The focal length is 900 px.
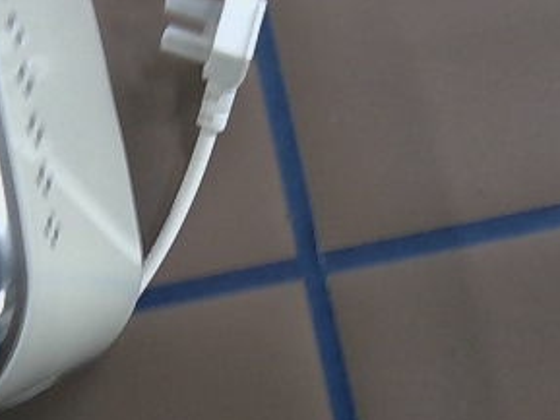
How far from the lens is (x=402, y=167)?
37.6cm

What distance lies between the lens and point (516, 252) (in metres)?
0.373

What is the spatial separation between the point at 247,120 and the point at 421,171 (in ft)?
0.245

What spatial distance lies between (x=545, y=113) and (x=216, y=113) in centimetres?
13.3

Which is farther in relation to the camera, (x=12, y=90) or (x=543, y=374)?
(x=543, y=374)

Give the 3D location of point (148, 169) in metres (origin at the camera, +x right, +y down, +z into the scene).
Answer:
(-0.055, -0.017, 0.378)

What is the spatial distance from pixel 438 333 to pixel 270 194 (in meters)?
0.090

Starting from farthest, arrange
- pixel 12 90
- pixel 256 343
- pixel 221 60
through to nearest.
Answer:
pixel 256 343 → pixel 221 60 → pixel 12 90

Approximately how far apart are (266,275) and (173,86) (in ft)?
0.290

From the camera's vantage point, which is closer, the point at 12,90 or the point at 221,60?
the point at 12,90

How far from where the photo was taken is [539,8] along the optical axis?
1.241ft

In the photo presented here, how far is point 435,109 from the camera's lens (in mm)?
377

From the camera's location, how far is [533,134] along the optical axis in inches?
14.79

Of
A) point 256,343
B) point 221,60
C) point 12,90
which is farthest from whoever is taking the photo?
point 256,343

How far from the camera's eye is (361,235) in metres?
0.375

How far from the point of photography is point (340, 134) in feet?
1.239

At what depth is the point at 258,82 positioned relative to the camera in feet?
1.246

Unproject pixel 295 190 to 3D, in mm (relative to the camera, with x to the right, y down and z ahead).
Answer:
(6, -8, 377)

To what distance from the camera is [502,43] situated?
0.378m

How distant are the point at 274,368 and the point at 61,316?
14.9 centimetres

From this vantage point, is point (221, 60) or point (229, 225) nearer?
point (221, 60)

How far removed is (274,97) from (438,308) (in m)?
0.110

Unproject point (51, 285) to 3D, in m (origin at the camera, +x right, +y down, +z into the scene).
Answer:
(-0.058, 0.019, 0.224)
